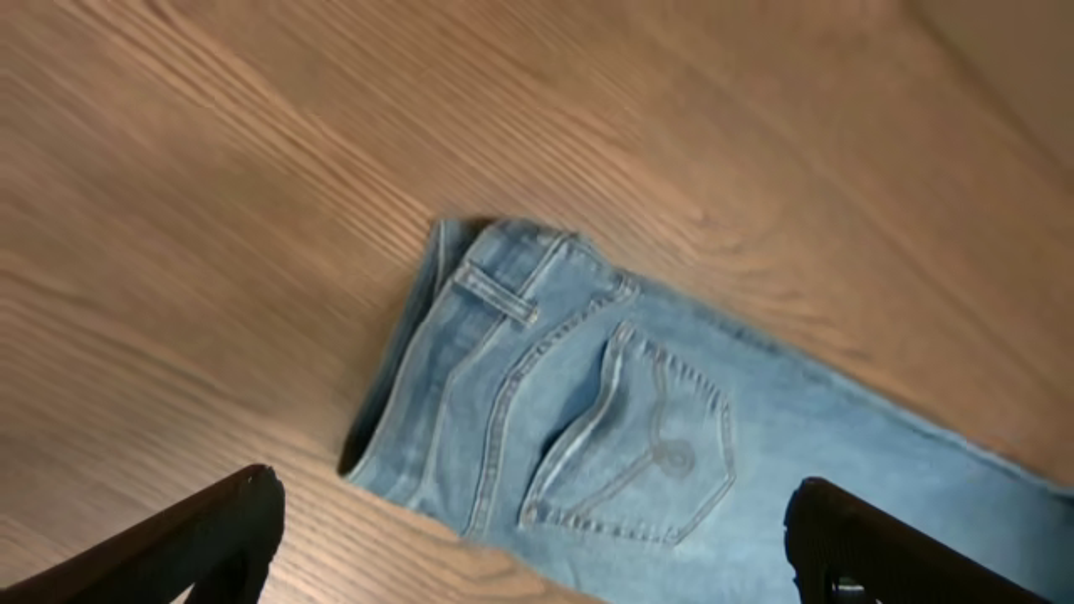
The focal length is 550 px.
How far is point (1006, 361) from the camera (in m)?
0.47
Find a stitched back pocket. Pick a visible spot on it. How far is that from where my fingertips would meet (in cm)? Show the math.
Where the fingertips would meet: at (533, 496), depth ~ 9.5 cm
Stitched back pocket: at (631, 480), depth ~ 39.0 cm
Ahead = object depth - fingertip depth = 39.0 - 9.5 = 29.5 cm
Right of the fingertips ~ 6.7 cm
Down from the fingertips ~ 9.3 cm
Distance = sqrt(ahead**2 + right**2 + down**2) = sqrt(29.5**2 + 6.7**2 + 9.3**2) = 31.6 cm
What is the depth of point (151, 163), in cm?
31.8
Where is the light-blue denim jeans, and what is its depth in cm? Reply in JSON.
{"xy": [591, 421], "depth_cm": 38.1}
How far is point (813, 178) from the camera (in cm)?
42.6
